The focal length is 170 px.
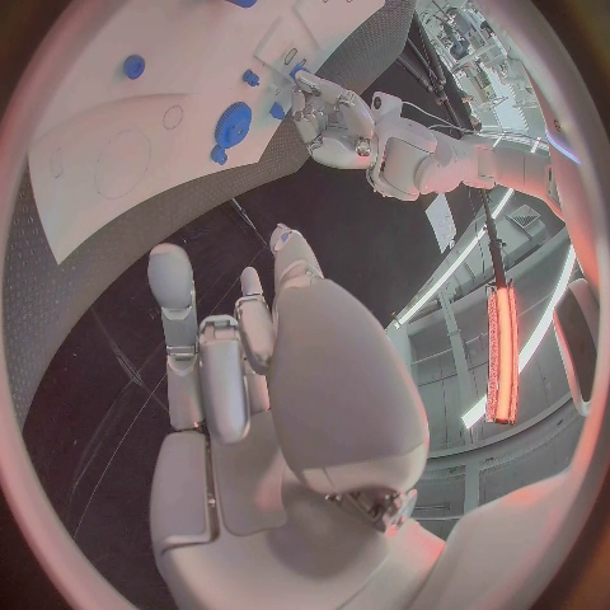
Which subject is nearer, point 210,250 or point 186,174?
point 186,174

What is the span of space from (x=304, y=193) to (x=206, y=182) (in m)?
0.793

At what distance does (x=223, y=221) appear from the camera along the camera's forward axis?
78.7 cm

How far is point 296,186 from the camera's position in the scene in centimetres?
91.7

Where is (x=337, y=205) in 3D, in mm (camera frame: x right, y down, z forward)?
(229, -479, 947)

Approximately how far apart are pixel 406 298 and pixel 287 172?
1.042 meters

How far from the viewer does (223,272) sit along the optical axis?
0.788 meters

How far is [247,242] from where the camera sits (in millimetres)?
881

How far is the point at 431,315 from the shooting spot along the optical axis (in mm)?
2349

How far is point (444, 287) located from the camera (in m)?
2.301

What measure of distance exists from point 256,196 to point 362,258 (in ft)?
2.411

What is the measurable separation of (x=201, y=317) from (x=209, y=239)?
0.983ft

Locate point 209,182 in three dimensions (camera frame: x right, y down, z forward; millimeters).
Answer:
(-163, -178, 255)

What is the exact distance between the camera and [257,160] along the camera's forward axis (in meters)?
0.344

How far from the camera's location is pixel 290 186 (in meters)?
0.917

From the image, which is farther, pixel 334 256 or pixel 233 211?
pixel 334 256

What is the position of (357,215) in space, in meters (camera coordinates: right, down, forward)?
(0.358, -0.439, 0.959)

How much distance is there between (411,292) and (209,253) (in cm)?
130.5

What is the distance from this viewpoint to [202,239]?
715 millimetres

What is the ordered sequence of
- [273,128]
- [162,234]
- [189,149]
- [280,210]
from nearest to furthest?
[189,149] → [162,234] → [273,128] → [280,210]

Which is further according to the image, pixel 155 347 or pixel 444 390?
pixel 444 390

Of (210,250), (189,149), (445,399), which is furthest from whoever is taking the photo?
(445,399)

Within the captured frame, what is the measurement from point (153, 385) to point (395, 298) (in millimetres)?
1450
